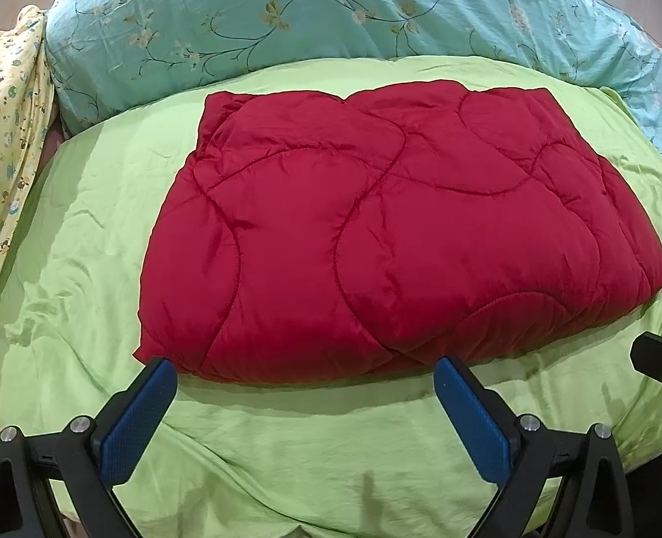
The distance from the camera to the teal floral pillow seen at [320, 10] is 41.1 cm.
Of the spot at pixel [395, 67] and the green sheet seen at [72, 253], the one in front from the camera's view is the green sheet seen at [72, 253].
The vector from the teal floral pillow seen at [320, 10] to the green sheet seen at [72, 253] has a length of 57.6 cm.
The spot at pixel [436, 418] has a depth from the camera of 19.7 cm.
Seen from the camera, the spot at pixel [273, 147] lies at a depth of 23.3 cm.
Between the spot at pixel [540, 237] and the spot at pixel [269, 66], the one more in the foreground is the spot at pixel [540, 237].
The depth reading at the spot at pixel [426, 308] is 15.9 cm.
